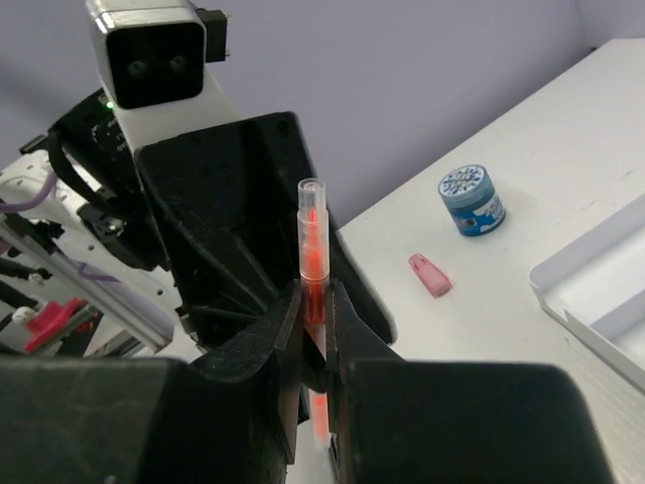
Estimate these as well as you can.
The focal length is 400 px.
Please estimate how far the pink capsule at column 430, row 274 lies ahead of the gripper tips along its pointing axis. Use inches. 8.1 inches.
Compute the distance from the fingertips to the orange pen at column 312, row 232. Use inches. 1.3 inches.
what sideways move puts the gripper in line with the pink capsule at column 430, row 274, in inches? Right 5.1 inches.
